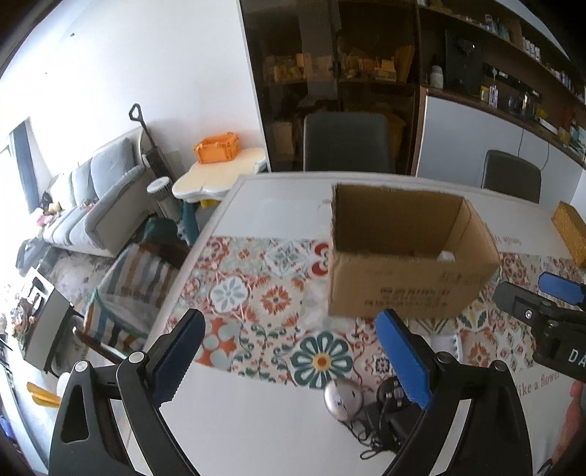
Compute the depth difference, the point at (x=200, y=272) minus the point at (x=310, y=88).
-19.9 inches
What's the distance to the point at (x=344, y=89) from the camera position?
36.3 inches
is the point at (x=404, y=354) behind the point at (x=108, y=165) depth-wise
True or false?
false
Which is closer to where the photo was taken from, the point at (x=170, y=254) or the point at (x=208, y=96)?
the point at (x=170, y=254)
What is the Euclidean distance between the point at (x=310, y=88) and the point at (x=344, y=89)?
7.0 inches
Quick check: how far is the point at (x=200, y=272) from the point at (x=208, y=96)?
58.3 inches
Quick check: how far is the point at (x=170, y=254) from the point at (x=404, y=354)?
22.0 inches
